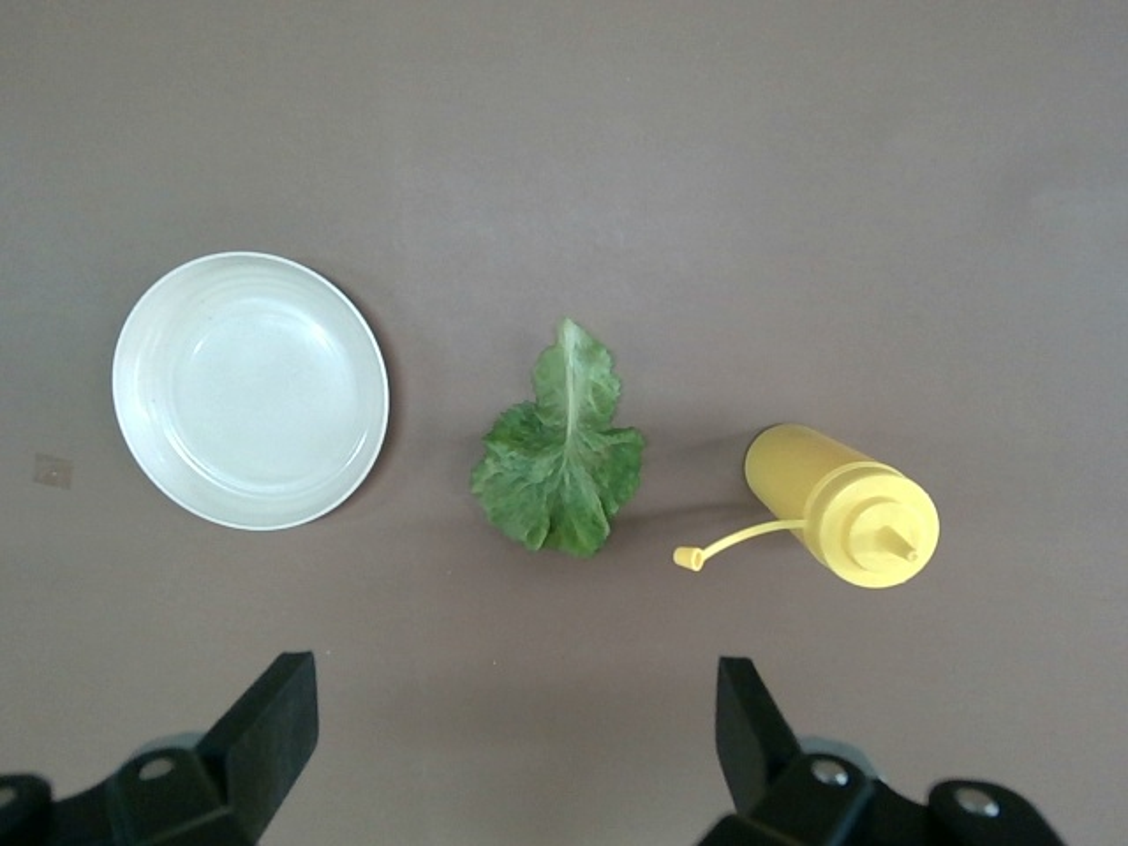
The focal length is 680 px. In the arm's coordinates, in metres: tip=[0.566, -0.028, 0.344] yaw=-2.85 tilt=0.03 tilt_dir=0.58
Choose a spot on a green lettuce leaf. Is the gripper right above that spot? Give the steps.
Green lettuce leaf: pixel (561, 446)
Going straight down, the gripper lands at: (560, 452)
Error right in the picture: about 0.000 m
Error up in the picture: about 0.004 m
Picture right, in the arm's axes = (cos(yaw), sin(yaw)) = (cos(-2.85), sin(-2.85)) = (-0.958, -0.287)
Picture up, in the arm's axes = (-sin(yaw), cos(yaw)) = (0.287, -0.958)
Move = error right * picture right + error up * picture up = 0.000 * (-0.958, -0.287) + 0.004 * (0.287, -0.958) = (0.001, -0.004) m
Target = tip + move = (0.566, -0.028) + (0.001, -0.004) = (0.567, -0.032) m
Distance to move = sqrt(0.001^2 + (-0.004)^2) = 0.004 m
Lined up (within 0.02 m)? 0.004 < 0.02, so yes
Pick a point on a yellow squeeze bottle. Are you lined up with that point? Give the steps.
Yellow squeeze bottle: pixel (843, 508)
Going straight down, the gripper lands at: (560, 452)
Error right in the picture: about 0.146 m
Error up in the picture: about -0.006 m
Picture right, in the arm's axes = (cos(yaw), sin(yaw)) = (cos(-2.85), sin(-2.85)) = (-0.958, -0.287)
Picture up, in the arm's axes = (-sin(yaw), cos(yaw)) = (0.287, -0.958)
Move = error right * picture right + error up * picture up = 0.146 * (-0.958, -0.287) + (-0.006) * (0.287, -0.958) = (-0.142, -0.036) m
Target = tip + move = (0.566, -0.028) + (-0.142, -0.036) = (0.424, -0.064) m
Distance to move = sqrt((-0.142)^2 + (-0.036)^2) = 0.146 m
Lined up (within 0.02 m)? 0.146 >= 0.02, so no
